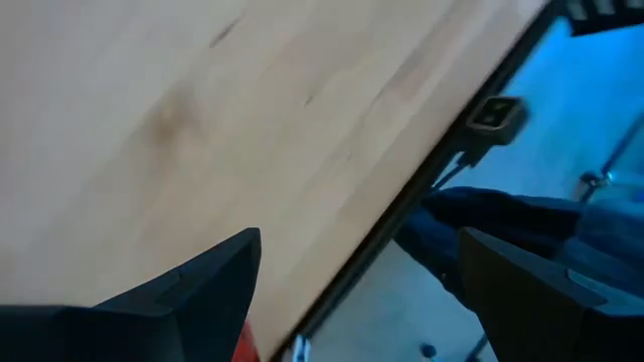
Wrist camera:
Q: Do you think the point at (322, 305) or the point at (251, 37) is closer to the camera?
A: The point at (251, 37)
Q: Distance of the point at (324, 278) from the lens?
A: Approx. 35.0 centimetres
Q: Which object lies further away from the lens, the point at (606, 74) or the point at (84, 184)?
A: The point at (606, 74)
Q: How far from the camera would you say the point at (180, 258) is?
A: Approx. 28.5 centimetres
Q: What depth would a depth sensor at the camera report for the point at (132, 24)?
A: Approx. 23.4 centimetres
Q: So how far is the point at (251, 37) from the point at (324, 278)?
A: Approx. 24.4 centimetres
